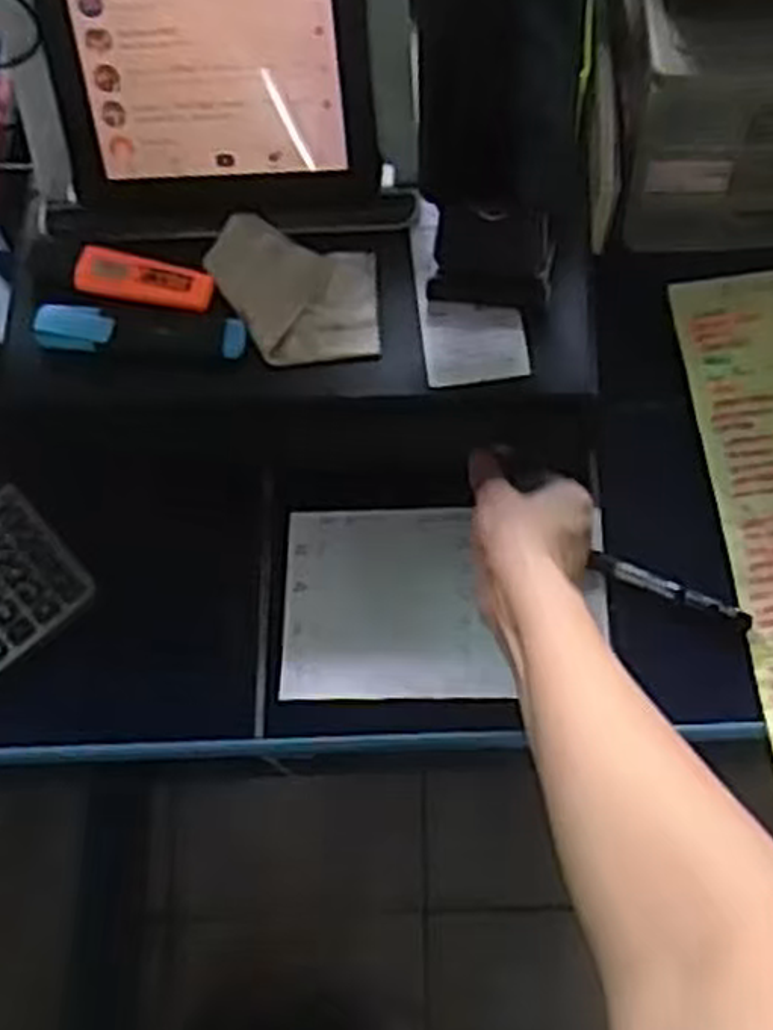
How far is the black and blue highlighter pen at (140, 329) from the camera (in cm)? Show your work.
Opposite edges: (30, 325), (250, 343)
Real size across the line of sight ≈ 12.1 cm
Size in the image = √((250 − 30)² + (343 − 325)²) = 221 px
Focal length ≈ 1120 px
Depth = focal length × real size / size in the image = 1120 × 12.1 / 221 = 61.3 cm
